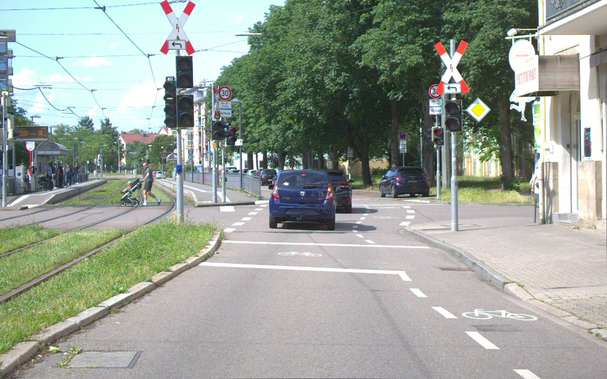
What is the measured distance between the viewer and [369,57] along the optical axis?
180ft

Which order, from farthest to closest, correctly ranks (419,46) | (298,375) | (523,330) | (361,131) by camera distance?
1. (361,131)
2. (419,46)
3. (523,330)
4. (298,375)

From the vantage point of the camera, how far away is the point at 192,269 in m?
15.3

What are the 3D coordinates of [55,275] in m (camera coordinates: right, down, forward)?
(-3.32, 1.21, 14.62)

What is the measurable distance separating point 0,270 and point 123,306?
15.0ft

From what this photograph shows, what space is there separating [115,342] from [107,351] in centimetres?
31

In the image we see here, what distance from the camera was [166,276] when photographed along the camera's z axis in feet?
45.3

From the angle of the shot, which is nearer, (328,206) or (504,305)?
(504,305)

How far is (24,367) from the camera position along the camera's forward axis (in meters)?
7.88

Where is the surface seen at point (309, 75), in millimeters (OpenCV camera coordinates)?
(426, -5929, 58498)

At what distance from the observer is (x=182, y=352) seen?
28.8 feet

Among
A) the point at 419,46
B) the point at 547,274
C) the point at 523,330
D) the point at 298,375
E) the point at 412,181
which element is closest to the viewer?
the point at 298,375

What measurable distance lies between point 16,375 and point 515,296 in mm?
7865

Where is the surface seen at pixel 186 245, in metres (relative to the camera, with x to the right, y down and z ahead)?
(-1.98, 1.02, 18.65)

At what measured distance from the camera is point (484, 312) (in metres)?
11.9

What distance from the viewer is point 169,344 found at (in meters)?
9.16

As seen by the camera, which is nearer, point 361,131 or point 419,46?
point 419,46

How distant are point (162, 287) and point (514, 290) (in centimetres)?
468

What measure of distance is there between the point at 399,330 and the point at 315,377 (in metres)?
2.53

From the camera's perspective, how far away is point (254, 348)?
357 inches

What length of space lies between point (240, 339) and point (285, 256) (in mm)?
8670

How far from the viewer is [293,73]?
69.7 meters

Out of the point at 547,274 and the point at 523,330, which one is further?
the point at 547,274
